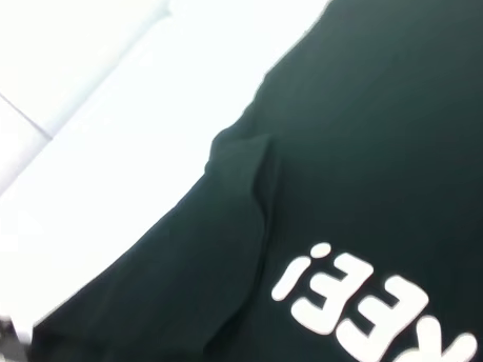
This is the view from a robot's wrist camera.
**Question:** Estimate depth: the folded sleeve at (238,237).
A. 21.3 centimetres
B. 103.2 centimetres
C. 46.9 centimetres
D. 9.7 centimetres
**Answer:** C

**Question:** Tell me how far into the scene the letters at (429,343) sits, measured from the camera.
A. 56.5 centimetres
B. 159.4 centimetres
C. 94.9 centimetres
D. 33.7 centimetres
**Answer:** D

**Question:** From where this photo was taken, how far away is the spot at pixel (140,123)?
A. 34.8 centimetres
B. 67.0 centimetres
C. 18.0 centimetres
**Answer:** B

